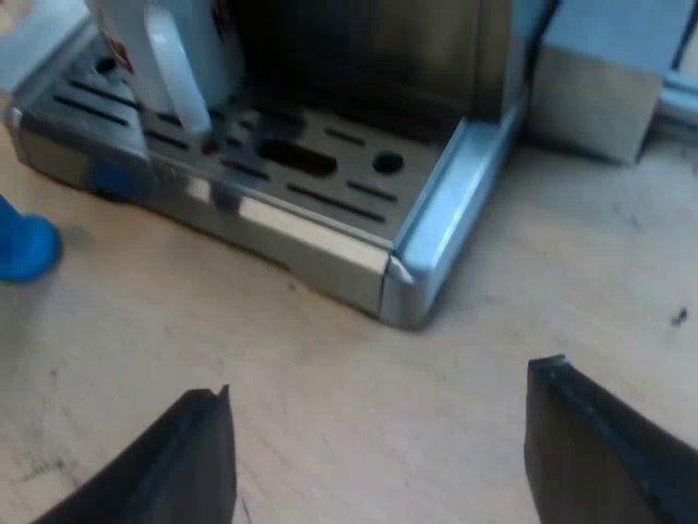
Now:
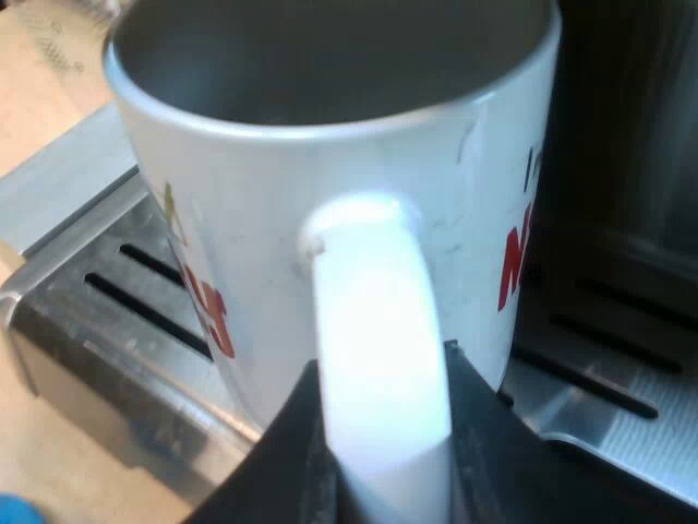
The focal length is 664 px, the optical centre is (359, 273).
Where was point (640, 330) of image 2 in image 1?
[320, 83]
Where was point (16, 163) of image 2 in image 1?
out of view
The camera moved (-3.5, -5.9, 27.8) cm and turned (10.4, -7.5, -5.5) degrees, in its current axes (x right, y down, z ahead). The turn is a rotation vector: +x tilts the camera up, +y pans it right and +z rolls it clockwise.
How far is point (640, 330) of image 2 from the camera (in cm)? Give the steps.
In image 1: (320, 83)
Lens distortion: small
Without the rotation = (320, 83) rotated by (-10.4, 7.5, 5.5) degrees = (419, 209)
Disparity in x = 419 - 640 = -221 px
Pixels from centre = 419 - 359 = 60 px
Depth = (focal length · move right - pixels from centre · move ahead) / disparity = (664 · (-3.5) - 60 · 27.8) / (-221) = (-2324 - 1668) / (-221) = -3992 / (-221) = 18.1 cm
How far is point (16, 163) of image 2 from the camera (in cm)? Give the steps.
In image 1: out of view, so can't triangulate
Estimated depth ≈ 38.3 cm
